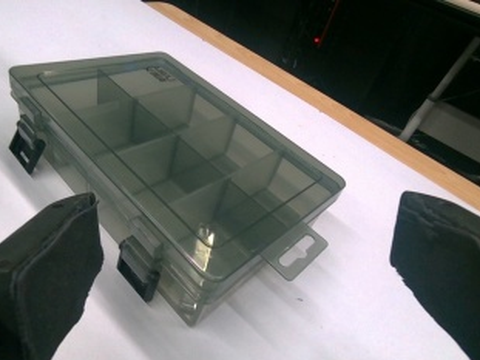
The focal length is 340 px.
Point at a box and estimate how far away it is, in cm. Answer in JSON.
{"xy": [169, 163], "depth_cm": 23.8}
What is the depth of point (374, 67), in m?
1.48
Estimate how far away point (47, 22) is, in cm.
39.5
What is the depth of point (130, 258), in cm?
16.7
